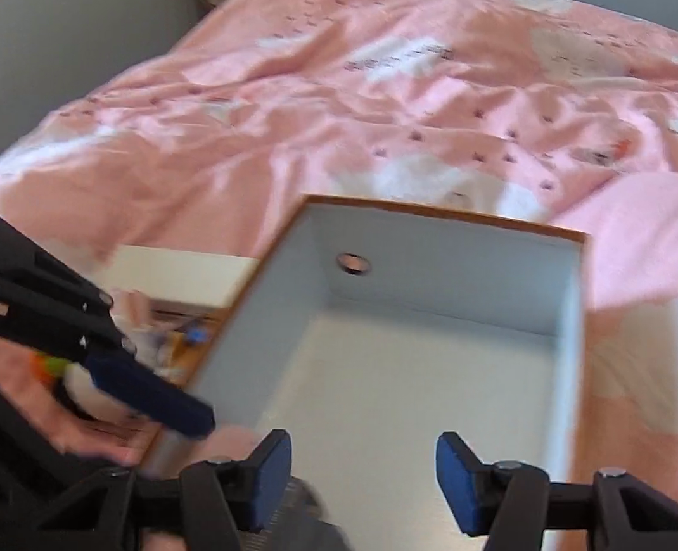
Query: How far from the camera would you say point (x=427, y=85) is, in centimetres?
Result: 61.7
Query: Quick one: depth of the pink patterned bedspread at (x=436, y=112), in centimetres? If it isn't there, say "NOT_FOUND".
Result: 57.1
Query: So how far away from us is point (x=189, y=354) in this picture, in centimetres?
Result: 34.4
